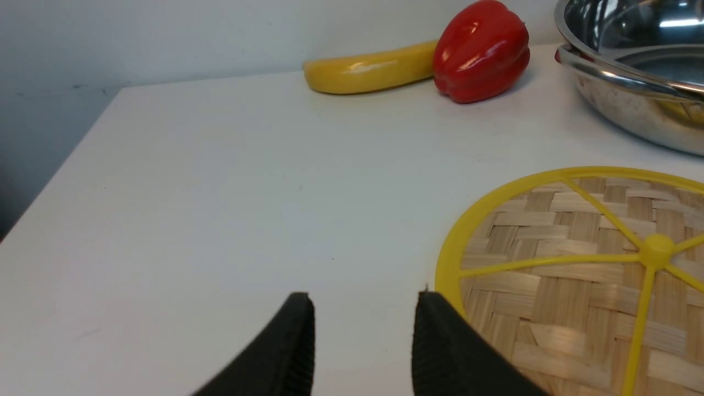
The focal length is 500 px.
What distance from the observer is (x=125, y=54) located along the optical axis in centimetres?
55.1

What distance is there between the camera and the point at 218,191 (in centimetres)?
40.2

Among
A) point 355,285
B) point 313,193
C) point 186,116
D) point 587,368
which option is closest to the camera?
point 587,368

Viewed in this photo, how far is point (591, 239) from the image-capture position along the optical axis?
11.98 inches

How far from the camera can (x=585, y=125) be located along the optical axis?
16.69 inches

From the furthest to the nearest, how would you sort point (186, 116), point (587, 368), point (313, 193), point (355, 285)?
point (186, 116)
point (313, 193)
point (355, 285)
point (587, 368)

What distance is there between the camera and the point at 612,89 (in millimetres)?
349

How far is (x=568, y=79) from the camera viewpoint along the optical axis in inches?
19.29

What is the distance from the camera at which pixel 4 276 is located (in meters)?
0.348

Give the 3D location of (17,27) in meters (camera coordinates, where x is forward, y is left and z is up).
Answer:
(0.528, 0.357, 0.188)

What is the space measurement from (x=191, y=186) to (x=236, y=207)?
0.054m

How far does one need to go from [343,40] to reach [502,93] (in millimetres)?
182

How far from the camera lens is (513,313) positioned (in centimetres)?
27.0

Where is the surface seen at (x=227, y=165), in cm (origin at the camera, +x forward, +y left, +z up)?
(43.1, 11.0, 3.4)

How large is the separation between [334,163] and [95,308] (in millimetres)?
206

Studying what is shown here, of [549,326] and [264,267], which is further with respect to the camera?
[264,267]

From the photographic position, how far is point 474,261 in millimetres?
304

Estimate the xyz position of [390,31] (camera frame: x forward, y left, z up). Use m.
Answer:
(0.538, -0.040, 0.187)

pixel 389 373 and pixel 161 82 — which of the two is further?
pixel 161 82

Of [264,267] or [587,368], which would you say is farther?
[264,267]

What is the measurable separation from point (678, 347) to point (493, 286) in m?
0.092

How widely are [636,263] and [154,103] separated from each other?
474mm

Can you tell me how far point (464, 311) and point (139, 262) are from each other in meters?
0.223
